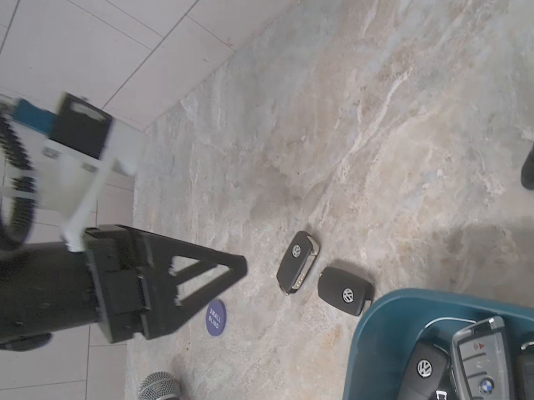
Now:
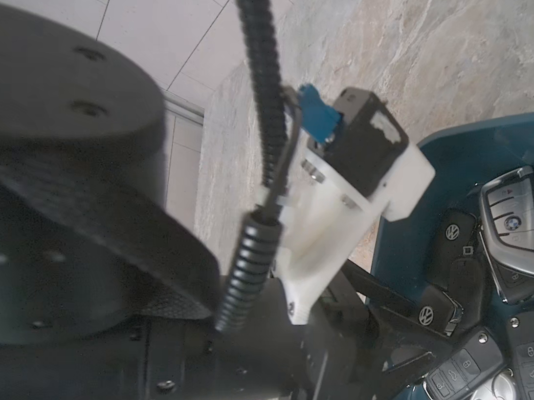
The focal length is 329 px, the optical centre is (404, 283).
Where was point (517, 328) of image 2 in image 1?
out of view
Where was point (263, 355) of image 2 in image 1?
out of view
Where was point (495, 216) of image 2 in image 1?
[468, 373]
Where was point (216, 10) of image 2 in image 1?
[145, 52]
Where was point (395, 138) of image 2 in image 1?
moved
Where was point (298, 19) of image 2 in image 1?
[243, 71]
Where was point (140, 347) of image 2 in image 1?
out of view
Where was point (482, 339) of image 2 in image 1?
out of view
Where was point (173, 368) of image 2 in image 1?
out of view
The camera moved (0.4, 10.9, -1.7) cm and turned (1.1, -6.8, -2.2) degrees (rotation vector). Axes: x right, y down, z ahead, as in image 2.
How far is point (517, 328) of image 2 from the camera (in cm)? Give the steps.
In image 1: out of view, so can't triangulate
Depth ≈ 23.3 cm
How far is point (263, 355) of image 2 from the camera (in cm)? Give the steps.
In image 1: out of view, so can't triangulate
Depth ≈ 15.4 cm
